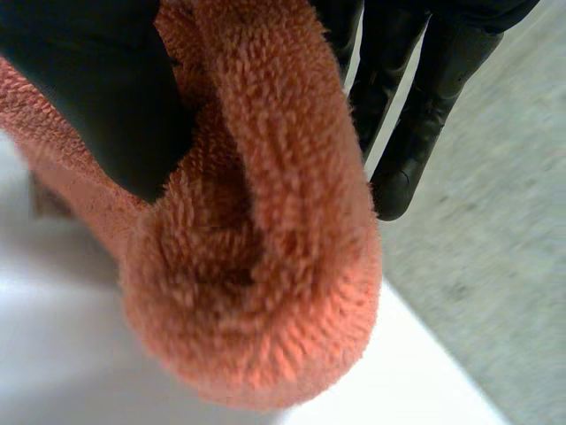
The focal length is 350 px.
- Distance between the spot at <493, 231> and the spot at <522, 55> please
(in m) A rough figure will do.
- That's roughly 0.26 meters.
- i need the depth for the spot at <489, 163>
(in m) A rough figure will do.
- Maybe 0.50 meters.
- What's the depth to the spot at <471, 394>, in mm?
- It's roughly 426 millimeters from the lens.
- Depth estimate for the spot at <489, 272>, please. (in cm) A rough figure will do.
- It's roughly 48 centimeters from the lens.
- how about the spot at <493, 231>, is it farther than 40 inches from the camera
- no
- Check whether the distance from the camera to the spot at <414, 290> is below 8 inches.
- no
